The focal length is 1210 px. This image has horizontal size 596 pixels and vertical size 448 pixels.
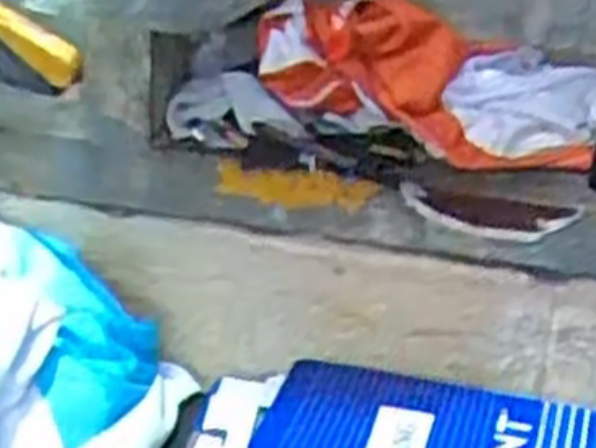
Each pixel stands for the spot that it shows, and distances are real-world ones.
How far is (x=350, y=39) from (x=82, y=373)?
0.27 meters

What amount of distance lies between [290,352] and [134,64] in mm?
224

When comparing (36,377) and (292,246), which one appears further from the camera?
(292,246)

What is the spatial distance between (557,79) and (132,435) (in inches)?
14.07

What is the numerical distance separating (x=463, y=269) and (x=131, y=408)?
228 mm

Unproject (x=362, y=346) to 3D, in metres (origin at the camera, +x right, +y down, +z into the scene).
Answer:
(0.044, 0.084, 0.829)

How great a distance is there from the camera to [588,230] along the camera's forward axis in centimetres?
74.5

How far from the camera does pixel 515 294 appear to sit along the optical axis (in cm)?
78.4

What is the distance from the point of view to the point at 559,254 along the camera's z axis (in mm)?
759

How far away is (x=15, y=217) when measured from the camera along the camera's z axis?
0.83 m

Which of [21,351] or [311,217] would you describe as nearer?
[21,351]

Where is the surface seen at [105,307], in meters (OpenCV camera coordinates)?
(-0.122, 0.053, 0.790)

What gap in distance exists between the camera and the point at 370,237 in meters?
0.79

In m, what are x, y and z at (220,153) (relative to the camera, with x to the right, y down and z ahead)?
(-0.049, -0.045, 0.792)

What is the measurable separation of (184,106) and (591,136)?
0.27m

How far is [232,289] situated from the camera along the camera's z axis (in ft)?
2.69

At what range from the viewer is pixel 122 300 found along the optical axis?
32.92 inches

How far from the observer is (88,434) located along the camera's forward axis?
0.74 metres

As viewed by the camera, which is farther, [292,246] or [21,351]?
[292,246]

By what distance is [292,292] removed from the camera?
81.6 centimetres

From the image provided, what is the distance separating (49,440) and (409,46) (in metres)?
0.33
